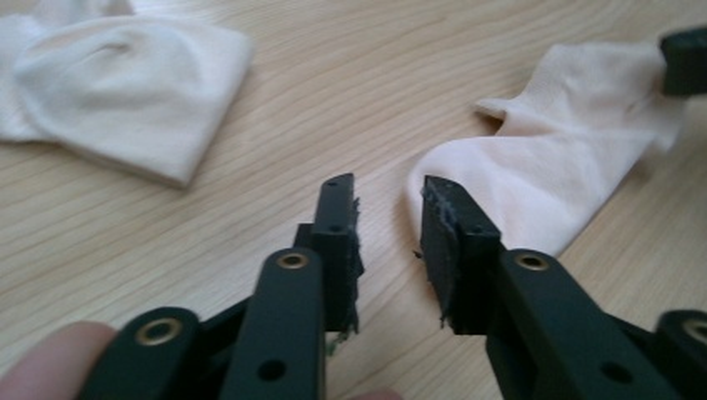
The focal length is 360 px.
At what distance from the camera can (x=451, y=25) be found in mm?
237

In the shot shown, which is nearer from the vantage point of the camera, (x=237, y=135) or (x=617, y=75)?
(x=237, y=135)

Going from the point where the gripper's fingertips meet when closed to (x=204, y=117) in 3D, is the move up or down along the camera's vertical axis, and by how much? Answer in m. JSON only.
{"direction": "up", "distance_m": 0.034}

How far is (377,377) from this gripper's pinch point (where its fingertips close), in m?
0.053

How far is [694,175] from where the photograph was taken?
19.6 centimetres

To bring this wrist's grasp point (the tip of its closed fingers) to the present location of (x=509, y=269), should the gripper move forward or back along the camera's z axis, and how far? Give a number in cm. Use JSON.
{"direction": "back", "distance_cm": 4.3}

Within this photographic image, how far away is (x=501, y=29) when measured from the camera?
0.246 metres

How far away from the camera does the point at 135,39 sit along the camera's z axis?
0.453 feet

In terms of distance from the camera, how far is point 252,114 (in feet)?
0.537

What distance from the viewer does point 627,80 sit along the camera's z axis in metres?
0.182

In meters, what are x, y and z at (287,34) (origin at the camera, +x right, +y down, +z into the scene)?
(-0.037, -0.092, 0.201)

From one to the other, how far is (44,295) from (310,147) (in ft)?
0.341

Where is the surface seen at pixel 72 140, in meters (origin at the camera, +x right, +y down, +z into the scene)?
(-0.098, -0.021, 0.125)

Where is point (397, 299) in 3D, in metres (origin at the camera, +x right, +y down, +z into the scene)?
(0.015, 0.035, 0.127)

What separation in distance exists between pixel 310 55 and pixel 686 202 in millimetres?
208

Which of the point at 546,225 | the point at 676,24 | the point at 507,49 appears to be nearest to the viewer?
the point at 546,225

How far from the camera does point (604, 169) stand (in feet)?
0.556

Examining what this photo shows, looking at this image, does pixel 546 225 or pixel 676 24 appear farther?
pixel 676 24

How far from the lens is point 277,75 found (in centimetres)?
18.0

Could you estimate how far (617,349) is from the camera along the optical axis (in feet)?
0.168

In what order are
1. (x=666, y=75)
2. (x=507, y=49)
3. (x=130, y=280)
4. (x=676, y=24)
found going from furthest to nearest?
(x=676, y=24) > (x=507, y=49) > (x=666, y=75) > (x=130, y=280)

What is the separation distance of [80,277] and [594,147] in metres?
0.215

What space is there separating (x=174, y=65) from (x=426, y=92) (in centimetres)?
12.2

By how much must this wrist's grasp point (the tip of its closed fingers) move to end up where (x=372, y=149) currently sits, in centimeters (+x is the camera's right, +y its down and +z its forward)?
(-0.1, -2.5, 5.3)

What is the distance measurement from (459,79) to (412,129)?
55mm

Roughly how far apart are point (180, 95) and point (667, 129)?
0.755ft

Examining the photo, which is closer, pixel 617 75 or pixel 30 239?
pixel 30 239
